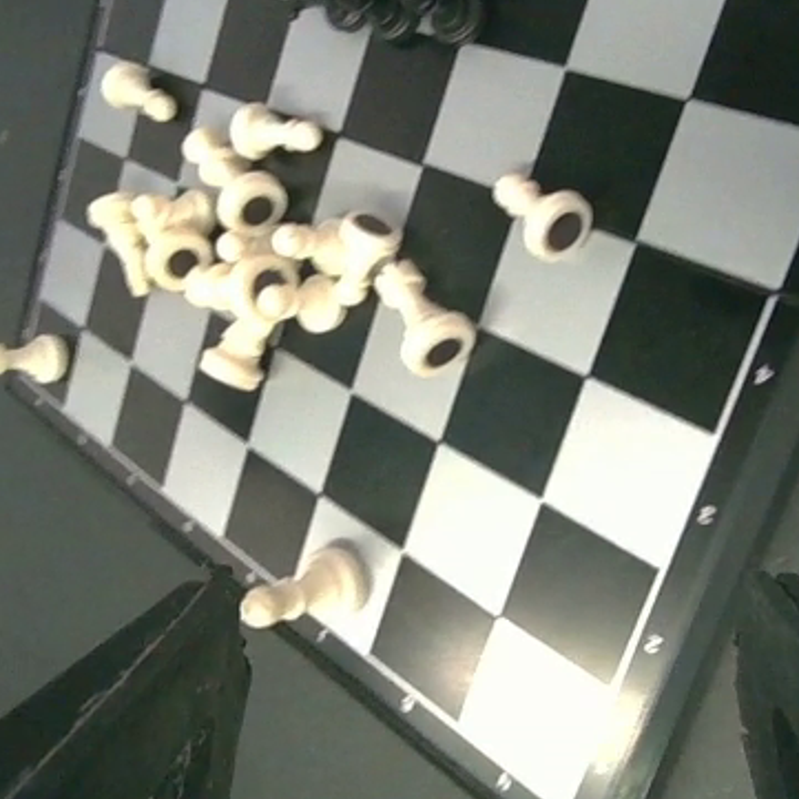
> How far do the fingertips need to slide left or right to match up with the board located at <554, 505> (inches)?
Probably 0.6 in to the right.
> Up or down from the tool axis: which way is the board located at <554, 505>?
In the end effector's frame, the vertical direction toward the board located at <554, 505> is down.
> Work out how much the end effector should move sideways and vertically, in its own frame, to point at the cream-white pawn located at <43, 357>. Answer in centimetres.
Go 15.7 cm to the left and 7.5 cm down.
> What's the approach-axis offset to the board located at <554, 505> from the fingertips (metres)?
That'd be 0.091 m.
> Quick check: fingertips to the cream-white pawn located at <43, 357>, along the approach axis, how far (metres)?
Around 0.198 m to go.
